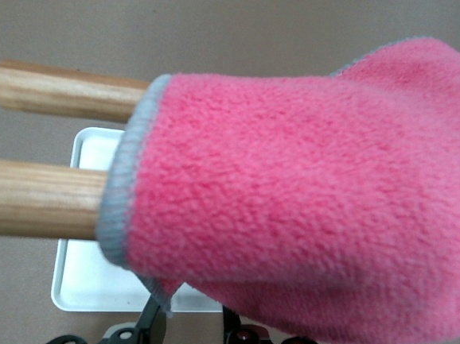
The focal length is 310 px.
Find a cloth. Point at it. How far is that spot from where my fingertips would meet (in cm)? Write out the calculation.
Where the fingertips would meet: pixel (193, 310), depth ≈ 16.4 cm
Cloth: pixel (302, 199), depth ≈ 6.0 cm
Forward = object depth − fingertip depth = 6.0 − 16.4 = -10.4 cm
Right of the fingertips ≈ 2.8 cm
Down from the fingertips ≈ -6.1 cm
Straight-line distance = √(forward² + right² + down²) = √((-10.4)² + 2.8² + (-6.1)²) = 12.4 cm
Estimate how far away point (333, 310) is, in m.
0.070
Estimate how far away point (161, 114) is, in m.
0.068
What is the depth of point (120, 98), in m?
0.091
